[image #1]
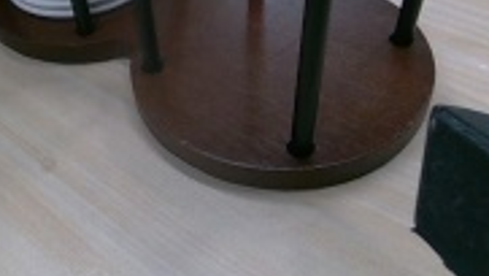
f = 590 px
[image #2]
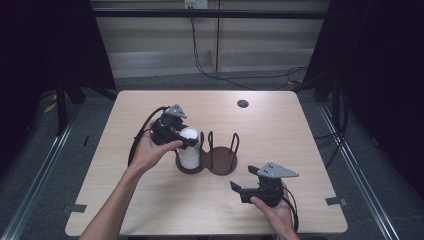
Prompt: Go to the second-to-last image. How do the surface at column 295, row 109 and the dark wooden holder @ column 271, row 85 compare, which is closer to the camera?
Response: surface at column 295, row 109

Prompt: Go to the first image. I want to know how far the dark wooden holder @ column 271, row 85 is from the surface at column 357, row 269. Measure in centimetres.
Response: 6.8

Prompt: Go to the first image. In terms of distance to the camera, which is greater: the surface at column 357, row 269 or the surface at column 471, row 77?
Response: surface at column 471, row 77

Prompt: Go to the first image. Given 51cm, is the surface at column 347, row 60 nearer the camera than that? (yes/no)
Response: Yes

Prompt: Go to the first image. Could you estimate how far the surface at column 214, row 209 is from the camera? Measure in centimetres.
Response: 18.8

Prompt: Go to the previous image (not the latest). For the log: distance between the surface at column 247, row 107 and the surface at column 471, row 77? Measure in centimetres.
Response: 8.4

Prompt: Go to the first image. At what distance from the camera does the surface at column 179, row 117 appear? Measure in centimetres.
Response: 20.0

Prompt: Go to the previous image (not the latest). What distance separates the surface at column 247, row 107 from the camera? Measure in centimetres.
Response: 20.2

